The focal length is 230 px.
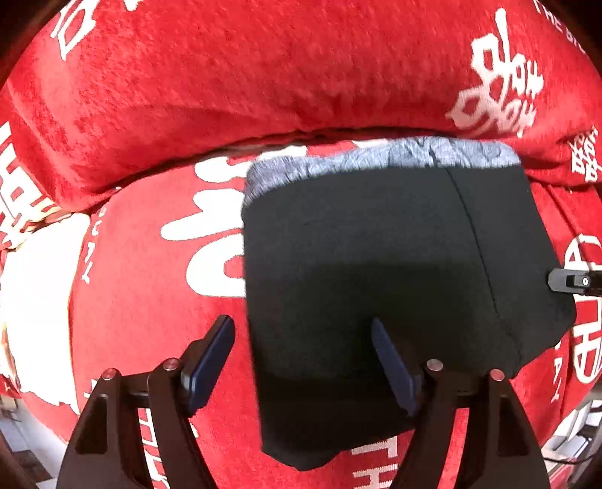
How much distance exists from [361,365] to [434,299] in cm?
5.6

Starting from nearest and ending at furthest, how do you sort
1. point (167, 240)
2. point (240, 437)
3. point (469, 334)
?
point (469, 334), point (240, 437), point (167, 240)

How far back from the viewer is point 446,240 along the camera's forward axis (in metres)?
0.13

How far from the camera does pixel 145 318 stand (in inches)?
7.22

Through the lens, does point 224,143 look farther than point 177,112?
Yes

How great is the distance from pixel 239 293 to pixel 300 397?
106mm

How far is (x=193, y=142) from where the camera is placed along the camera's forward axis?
0.22 m

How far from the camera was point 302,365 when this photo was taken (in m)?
0.11

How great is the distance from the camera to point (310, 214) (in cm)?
14.4

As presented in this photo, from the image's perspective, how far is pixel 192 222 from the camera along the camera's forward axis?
0.22 meters

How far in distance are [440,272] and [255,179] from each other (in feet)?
0.47

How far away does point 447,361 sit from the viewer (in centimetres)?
10.2

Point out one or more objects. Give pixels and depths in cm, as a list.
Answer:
- red cover (150, 301): 18.9 cm
- bulky red cushion (263, 75): 15.4 cm

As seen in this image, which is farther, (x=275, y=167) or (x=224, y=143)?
(x=224, y=143)

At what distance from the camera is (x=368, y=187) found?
0.483 ft

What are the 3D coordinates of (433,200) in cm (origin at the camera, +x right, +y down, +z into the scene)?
(9.3, -3.8, 14.1)

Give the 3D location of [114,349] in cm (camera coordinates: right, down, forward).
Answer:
(-20.0, 10.0, 17.3)

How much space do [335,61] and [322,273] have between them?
6.86 inches
